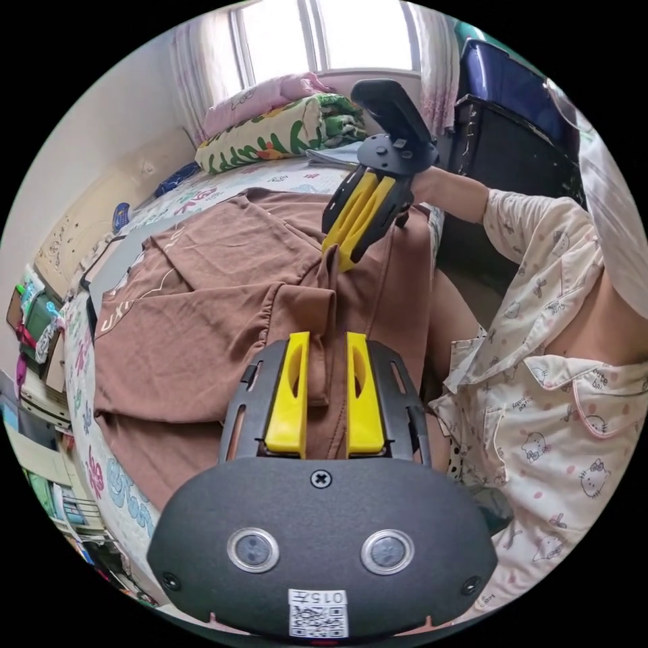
(1) Who's closer to the camera, the spot at (278, 201) or the spot at (172, 380)?
A: the spot at (278, 201)
B: the spot at (172, 380)
Solution: B
(2) Tell me the distance from the viewpoint to the spot at (439, 277).
A: 20.7 in
B: 34.2 in
Solution: A
(3) Next: the spot at (176, 237) or the spot at (397, 239), which is closer to the camera?
A: the spot at (397, 239)
B: the spot at (176, 237)
Solution: A
(4) How far into the scene is the spot at (416, 233), counting from the camera?
A: 48.3 in
B: 18.5 in
C: 11.4 in
D: 29.8 in
Solution: C
(5) What's the camera's distance to the spot at (161, 287)?
A: 6.2 in
B: 3.1 in
C: 1.5 in
D: 12.7 in
Solution: D
